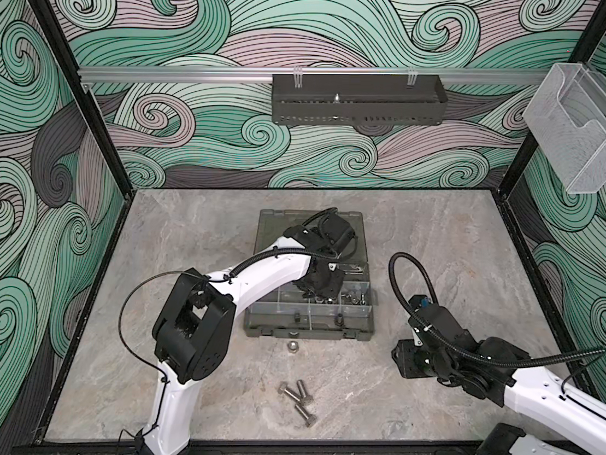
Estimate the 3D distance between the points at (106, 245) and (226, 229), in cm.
35.6
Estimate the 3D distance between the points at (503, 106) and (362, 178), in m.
0.427
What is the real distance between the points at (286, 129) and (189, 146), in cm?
28.2
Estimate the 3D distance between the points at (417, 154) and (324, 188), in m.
0.301
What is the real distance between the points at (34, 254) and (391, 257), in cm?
74.7
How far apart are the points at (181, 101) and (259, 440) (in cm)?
83.1
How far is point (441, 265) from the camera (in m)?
1.063
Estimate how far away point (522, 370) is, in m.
0.539
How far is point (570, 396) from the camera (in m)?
0.497
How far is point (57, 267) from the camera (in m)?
0.929
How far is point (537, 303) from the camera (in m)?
0.993
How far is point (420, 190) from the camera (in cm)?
125.4
